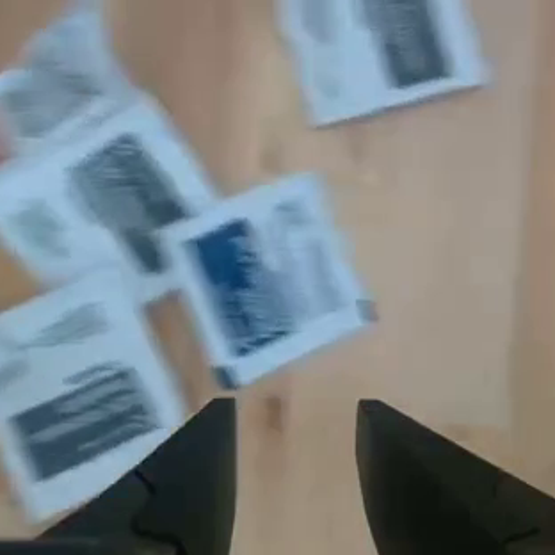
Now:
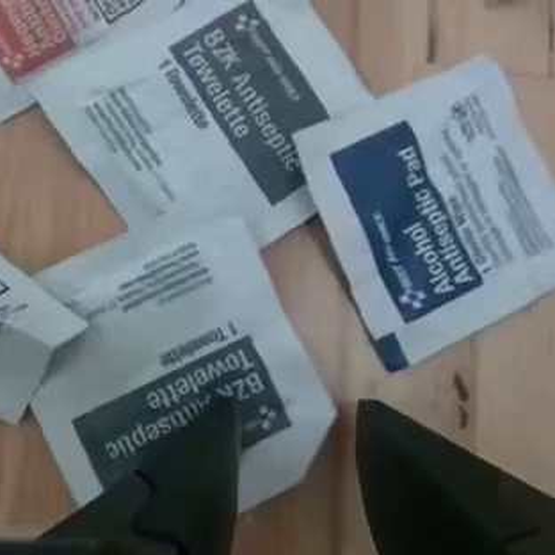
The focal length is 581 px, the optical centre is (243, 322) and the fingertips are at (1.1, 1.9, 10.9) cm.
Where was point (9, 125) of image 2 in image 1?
out of view
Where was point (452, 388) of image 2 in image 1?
[270, 402]
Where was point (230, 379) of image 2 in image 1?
[116, 395]
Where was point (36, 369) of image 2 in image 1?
out of view
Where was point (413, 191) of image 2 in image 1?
[242, 265]
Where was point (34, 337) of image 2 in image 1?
out of view
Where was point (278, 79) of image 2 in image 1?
[152, 188]
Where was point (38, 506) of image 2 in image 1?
out of view
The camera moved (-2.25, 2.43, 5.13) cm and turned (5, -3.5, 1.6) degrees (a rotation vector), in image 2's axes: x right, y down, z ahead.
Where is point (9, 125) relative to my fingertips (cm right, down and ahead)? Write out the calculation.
Match in image 1: out of view, so can't triangulate
Depth ≈ 11.0 cm
Right of the camera = (x - centre x) · depth / focal length = (9 - 243) · 11.0 / 581 = -4.4 cm
Down from the camera = (y - centre y) · depth / focal length = (125 - 322) · 11.0 / 581 = -3.7 cm
From the fingertips = (right, down, depth) - fingertips = (-4.4, -3.7, 11.0) - (1.1, 1.9, 10.9) = (-5.5, -5.6, 0.1) cm
Between the fingers? no
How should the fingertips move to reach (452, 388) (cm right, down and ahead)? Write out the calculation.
Match in image 1: (270, 402)
Lens distortion: small
Without the rotation = (270, 402) rotated by (-5, 3.5, -1.6) degrees = (309, 454)
Disparity in x = 309 - 452 = -143 px
Pixels from centre = 309 - 243 = 66 px
Depth = (focal length · move right - pixels from centre · move ahead) / disparity = (581 · (-2.25) - 66 · 5.13) / (-143) = (-1307.25 - 338.58) / (-143) = -1645.83 / (-143) = 11.5 cm
Right of the camera = (x - centre x) · depth / focal length = (452 - 243) · 11.5 / 581 = 4.1 cm
Down from the camera = (y - centre y) · depth / focal length = (388 - 322) · 11.5 / 581 = 1.3 cm
From the fingertips = (right, down, depth) - fingertips = (4.1, 1.3, 11.5) - (1.1, 1.9, 10.9) = (3.0, -0.6, 0.6) cm
Between the fingers? maybe
